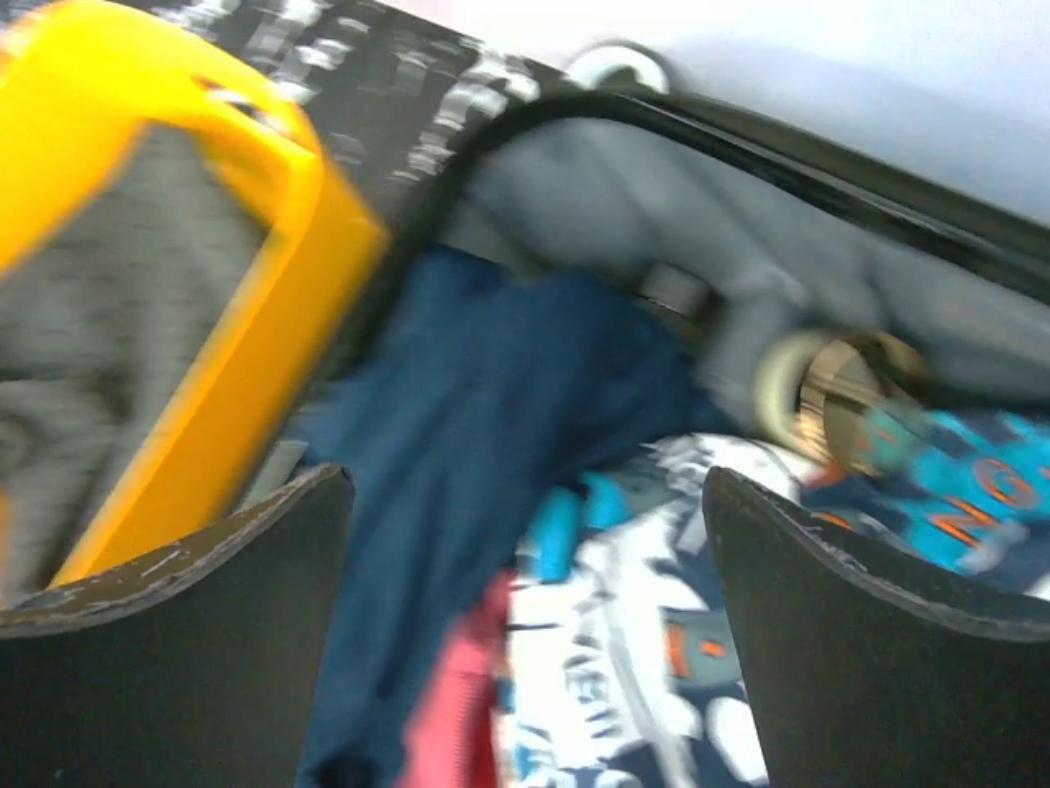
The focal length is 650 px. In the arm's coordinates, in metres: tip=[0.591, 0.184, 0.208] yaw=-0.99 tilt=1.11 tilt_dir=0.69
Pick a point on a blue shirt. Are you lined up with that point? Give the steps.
Blue shirt: at (968, 493)
Going straight down, the gripper lands at: (587, 509)
Offset right in the picture ≈ 0.146 m
Offset up in the picture ≈ 0.004 m
Picture right, in the arm's axes = (cos(yaw), sin(yaw)) = (cos(-0.99), sin(-0.99)) = (0.549, -0.836)
Picture up, in the arm's axes = (-sin(yaw), cos(yaw)) = (0.836, 0.549)
Move = offset right × picture right + offset up × picture up = 0.146 × (0.549, -0.836) + 0.004 × (0.836, 0.549) = (0.083, -0.120) m
Target = tip + move = (0.591, 0.184) + (0.083, -0.120) = (0.674, 0.064) m
Length of the move = √(0.083² + (-0.120)²) = 0.146 m
Lined up (within 0.02 m)? 0.146 ≥ 0.02, so no
